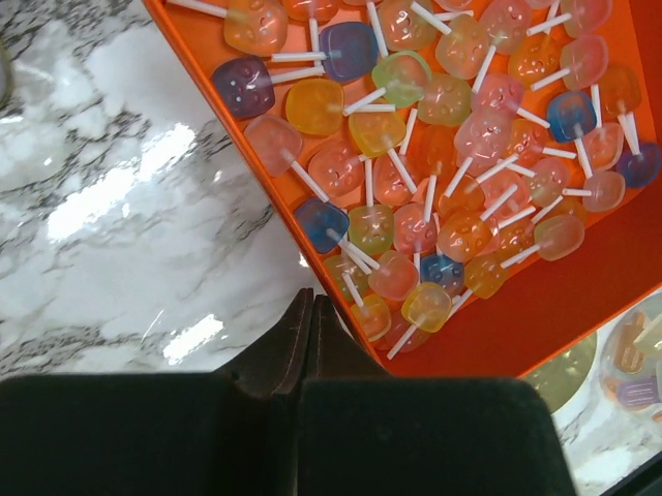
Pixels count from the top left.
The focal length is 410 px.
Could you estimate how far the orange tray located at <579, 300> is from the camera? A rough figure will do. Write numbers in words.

Seventeen centimetres.

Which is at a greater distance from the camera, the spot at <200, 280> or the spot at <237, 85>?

The spot at <200, 280>.

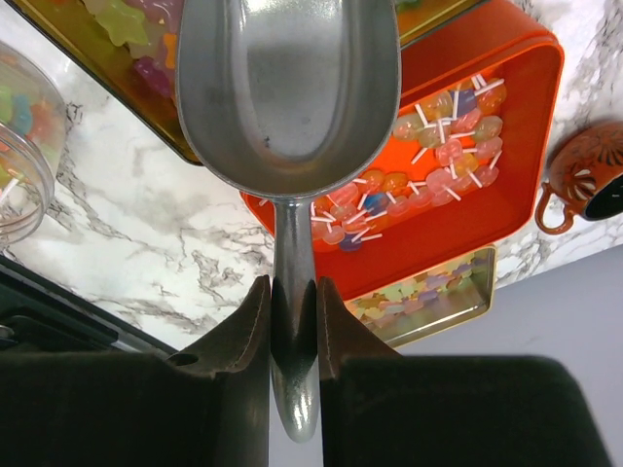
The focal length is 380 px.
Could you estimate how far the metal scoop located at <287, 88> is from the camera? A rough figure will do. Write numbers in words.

Fifteen centimetres.

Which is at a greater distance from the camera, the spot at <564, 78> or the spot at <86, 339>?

The spot at <86, 339>.

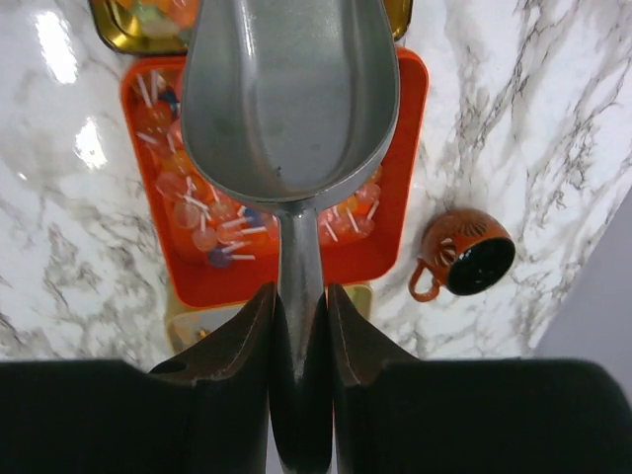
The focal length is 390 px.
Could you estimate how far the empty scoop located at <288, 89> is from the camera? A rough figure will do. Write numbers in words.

Sixteen centimetres.

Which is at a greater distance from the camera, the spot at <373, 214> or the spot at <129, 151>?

The spot at <373, 214>.

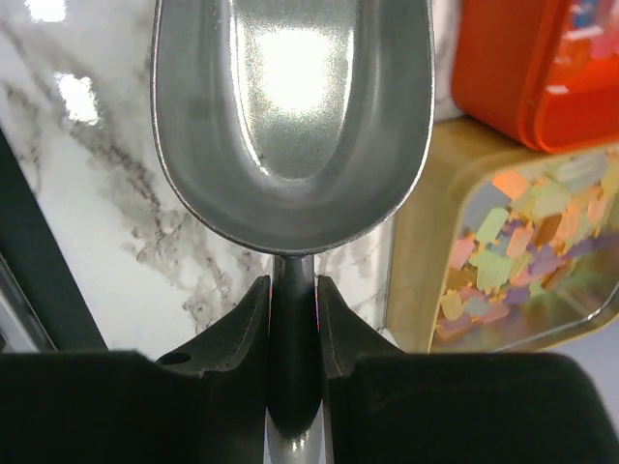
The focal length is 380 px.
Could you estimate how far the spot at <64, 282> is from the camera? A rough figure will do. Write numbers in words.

Twenty centimetres.

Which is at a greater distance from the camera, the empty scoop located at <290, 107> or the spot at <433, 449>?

The empty scoop located at <290, 107>.

